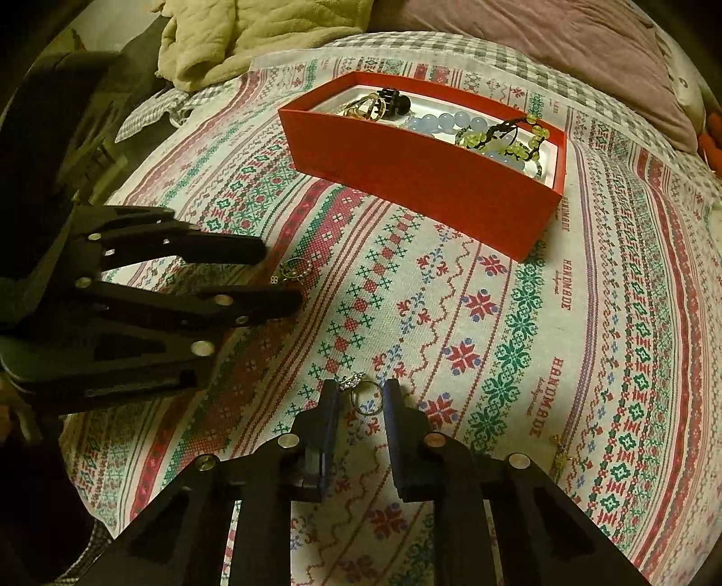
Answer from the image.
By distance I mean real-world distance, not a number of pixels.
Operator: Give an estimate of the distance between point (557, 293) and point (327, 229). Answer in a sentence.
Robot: Between point (557, 293) and point (327, 229), the distance is 14.2 centimetres.
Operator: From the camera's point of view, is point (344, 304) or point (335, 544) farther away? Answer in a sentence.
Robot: Of point (335, 544) and point (344, 304), the one sitting further away is point (344, 304).
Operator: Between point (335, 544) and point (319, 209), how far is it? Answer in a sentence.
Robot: Point (335, 544) lies at a distance from point (319, 209) of about 18.9 centimetres.
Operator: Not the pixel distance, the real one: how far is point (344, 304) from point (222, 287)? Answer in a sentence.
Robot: The distance from point (344, 304) to point (222, 287) is 6.1 centimetres.
